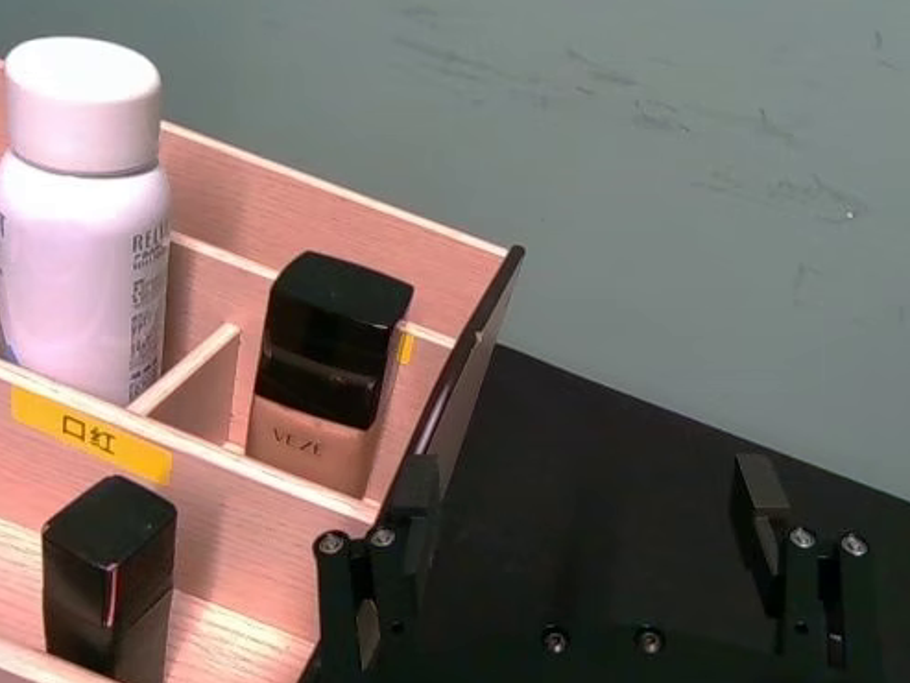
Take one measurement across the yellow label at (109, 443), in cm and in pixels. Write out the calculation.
True size ≈ 5.0 cm
Endpoints: (11, 401), (170, 470)
Size in the image = √((170 − 11)² + (470 − 401)²) = 173 px
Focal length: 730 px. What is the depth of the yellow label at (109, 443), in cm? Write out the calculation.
Depth = focal length × true size / size in the image = 730 × 5.0 / 173 = 21.1 cm
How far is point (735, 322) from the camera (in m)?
0.441
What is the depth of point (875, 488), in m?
0.444
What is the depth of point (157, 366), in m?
0.241
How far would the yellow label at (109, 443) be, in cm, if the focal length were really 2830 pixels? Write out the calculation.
Depth = focal length × true size / size in the image = 2830 × 5.0 / 173 = 81.8 cm
